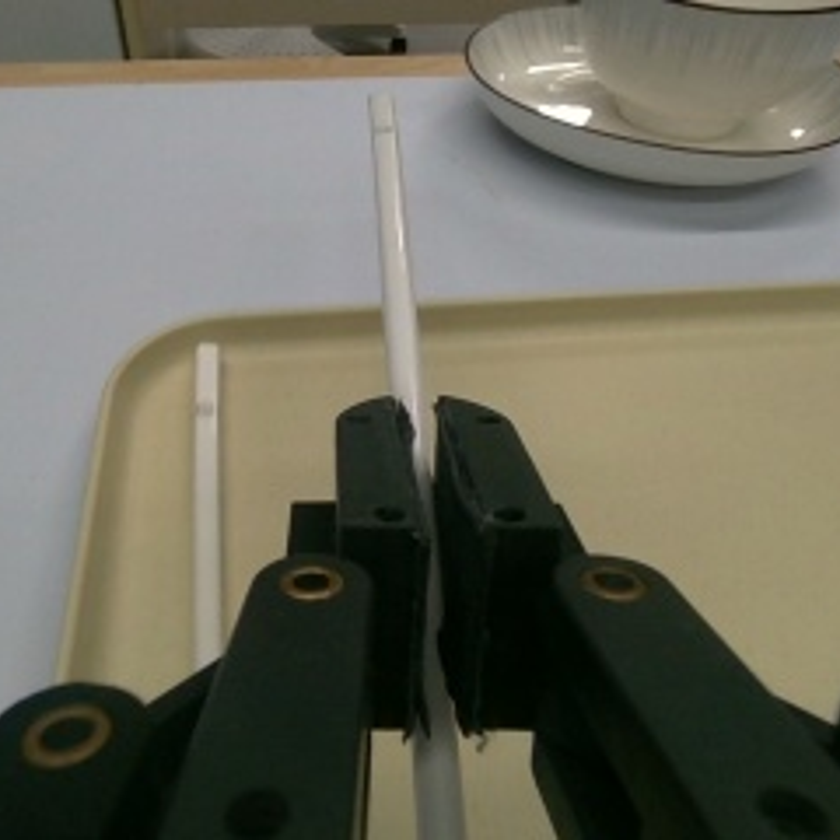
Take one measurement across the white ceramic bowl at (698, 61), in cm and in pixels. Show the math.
Physical size ≈ 8.9 cm
Edges: (596, 70), (824, 70)
Apparent size = 824 - 596 = 228 px
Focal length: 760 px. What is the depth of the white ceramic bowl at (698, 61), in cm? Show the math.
Depth = focal length × physical size / apparent size = 760 × 8.9 / 228 = 29.7 cm
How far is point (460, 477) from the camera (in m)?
0.09
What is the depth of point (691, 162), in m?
0.29
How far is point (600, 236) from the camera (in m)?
0.30
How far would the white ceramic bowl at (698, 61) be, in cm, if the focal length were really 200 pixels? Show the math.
Depth = focal length × physical size / apparent size = 200 × 8.9 / 228 = 7.8 cm
